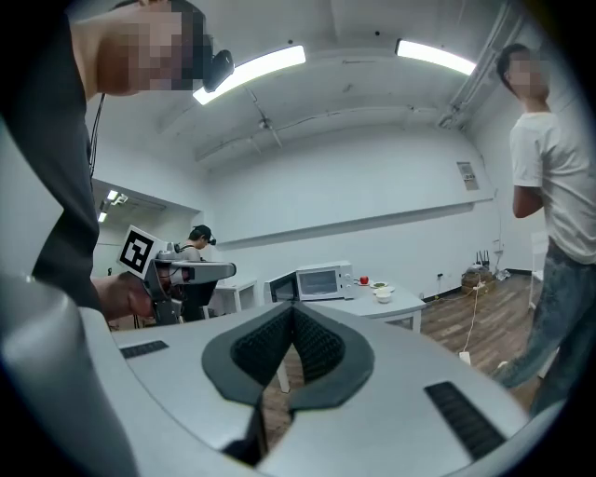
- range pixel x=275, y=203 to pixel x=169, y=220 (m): 3.0
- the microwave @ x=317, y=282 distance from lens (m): 1.0
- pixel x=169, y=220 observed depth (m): 2.9
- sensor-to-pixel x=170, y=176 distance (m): 1.7
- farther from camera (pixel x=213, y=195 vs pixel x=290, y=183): pixel x=213, y=195
